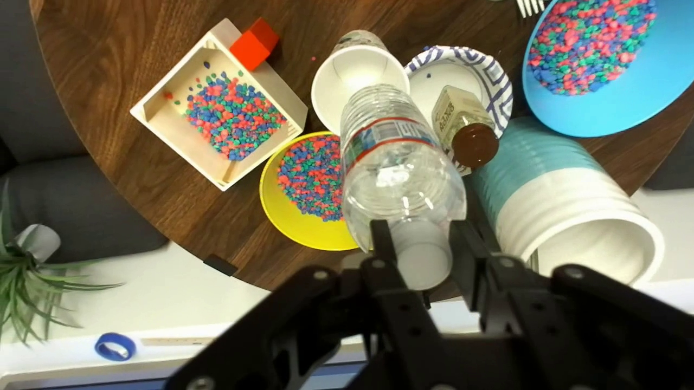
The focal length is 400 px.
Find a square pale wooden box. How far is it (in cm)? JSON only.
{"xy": [282, 100], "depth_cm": 43.5}
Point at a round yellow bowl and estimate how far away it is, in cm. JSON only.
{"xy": [287, 221], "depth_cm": 52.6}
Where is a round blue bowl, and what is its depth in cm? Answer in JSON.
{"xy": [645, 80], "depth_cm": 43.5}
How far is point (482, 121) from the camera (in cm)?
40.5
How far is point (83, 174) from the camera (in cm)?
116.2
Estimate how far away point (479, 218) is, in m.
0.554
